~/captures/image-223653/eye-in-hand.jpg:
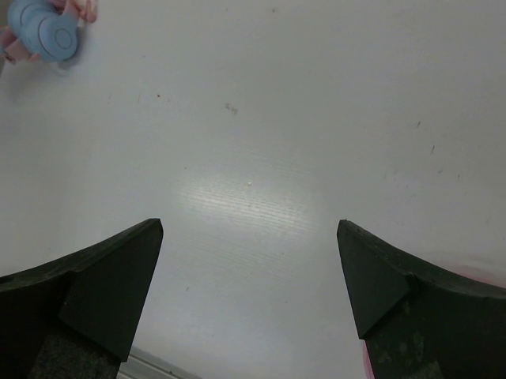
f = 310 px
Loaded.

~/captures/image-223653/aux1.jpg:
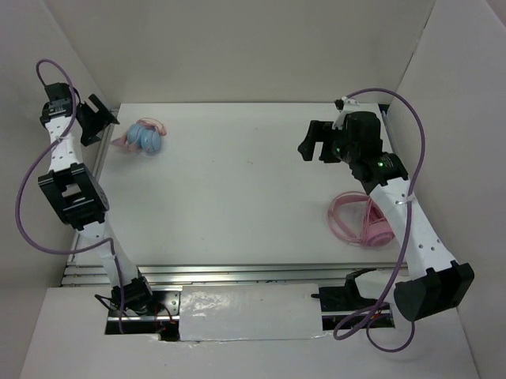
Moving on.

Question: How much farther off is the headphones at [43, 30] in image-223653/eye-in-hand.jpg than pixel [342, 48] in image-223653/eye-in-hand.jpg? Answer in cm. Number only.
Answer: 9.5

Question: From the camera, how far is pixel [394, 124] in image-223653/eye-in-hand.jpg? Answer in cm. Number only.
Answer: 39.6

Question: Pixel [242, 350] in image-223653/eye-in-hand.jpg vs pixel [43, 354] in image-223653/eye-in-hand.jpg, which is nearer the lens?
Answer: pixel [43, 354] in image-223653/eye-in-hand.jpg

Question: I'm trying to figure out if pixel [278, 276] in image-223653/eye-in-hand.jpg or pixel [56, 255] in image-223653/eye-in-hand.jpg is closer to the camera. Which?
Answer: pixel [278, 276] in image-223653/eye-in-hand.jpg

